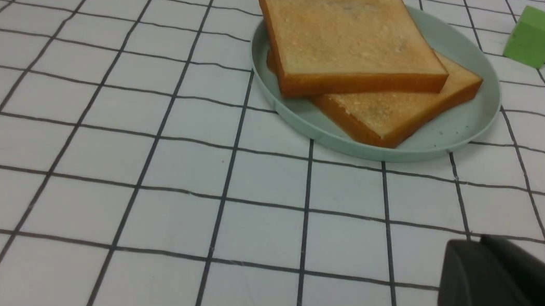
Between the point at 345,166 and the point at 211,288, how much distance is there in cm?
11.6

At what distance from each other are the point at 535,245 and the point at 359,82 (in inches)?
5.74

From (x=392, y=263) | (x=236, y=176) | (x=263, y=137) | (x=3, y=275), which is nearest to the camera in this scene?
(x=3, y=275)

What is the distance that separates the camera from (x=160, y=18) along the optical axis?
38.2cm

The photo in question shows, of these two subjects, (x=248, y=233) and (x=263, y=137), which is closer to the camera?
(x=248, y=233)

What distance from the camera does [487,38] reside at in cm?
42.1

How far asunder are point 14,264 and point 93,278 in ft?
0.12

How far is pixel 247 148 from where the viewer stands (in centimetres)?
29.6

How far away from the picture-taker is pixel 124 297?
8.81 inches

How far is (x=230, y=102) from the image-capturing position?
1.062 ft

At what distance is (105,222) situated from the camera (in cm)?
25.0

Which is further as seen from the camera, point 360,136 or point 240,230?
point 360,136

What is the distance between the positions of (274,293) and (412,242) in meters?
0.09

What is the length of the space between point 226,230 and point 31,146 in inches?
4.89

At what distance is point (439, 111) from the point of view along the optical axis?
327 mm

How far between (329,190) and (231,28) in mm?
175

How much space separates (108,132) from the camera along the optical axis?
293mm

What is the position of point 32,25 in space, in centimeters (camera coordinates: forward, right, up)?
(35.5, -17.5, 9.4)

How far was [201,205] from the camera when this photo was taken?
0.26 meters

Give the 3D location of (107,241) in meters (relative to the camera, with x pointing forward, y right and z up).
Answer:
(0.242, -0.083, -0.045)

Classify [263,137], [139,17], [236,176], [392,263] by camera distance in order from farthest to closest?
1. [139,17]
2. [263,137]
3. [236,176]
4. [392,263]

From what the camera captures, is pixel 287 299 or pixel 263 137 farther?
pixel 263 137

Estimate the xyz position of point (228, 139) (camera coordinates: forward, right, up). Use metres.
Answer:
(0.300, -0.028, 0.008)
